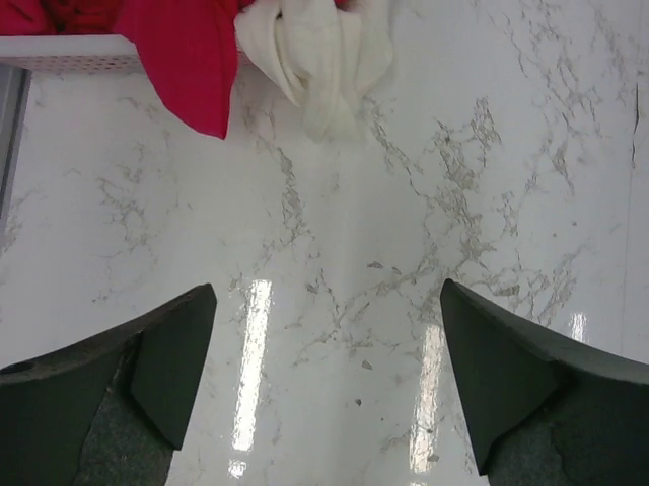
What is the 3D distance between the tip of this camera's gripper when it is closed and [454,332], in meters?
0.048

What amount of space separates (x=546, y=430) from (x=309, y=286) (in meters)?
0.296

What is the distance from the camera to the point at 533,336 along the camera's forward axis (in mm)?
93

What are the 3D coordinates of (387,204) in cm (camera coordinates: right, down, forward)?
(5.4, -3.8, 37.3)

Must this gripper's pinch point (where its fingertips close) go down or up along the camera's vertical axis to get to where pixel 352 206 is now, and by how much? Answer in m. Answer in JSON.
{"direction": "up", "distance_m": 0.055}

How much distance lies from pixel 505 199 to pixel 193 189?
0.295m

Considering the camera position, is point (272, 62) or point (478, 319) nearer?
point (478, 319)

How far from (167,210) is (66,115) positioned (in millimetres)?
134

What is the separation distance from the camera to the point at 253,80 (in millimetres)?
379

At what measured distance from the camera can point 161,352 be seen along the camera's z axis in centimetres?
10.4

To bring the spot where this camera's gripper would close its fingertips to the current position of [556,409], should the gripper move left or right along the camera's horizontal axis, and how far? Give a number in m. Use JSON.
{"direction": "right", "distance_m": 0.044}

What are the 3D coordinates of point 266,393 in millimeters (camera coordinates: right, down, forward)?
(-58, 135, 359)

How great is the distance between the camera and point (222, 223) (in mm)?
369

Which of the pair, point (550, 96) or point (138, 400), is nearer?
point (138, 400)

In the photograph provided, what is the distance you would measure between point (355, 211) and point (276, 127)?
0.360 feet

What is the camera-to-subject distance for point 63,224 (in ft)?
1.201

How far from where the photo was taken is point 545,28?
389 mm

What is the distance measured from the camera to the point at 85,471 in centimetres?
7.5

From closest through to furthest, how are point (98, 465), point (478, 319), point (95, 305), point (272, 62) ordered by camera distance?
point (98, 465) < point (478, 319) < point (272, 62) < point (95, 305)

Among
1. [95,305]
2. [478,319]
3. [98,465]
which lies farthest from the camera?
[95,305]

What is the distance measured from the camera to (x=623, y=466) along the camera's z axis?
0.061 m

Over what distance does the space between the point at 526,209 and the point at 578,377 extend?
34.5 centimetres

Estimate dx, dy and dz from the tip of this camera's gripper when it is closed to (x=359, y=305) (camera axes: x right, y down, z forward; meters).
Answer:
(0.029, 0.037, 0.217)

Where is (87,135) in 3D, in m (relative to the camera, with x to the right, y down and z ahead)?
(-0.230, -0.104, 0.372)

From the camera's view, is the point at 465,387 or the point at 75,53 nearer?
the point at 465,387

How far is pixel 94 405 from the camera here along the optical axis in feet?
0.247

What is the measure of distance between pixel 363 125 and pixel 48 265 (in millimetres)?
322
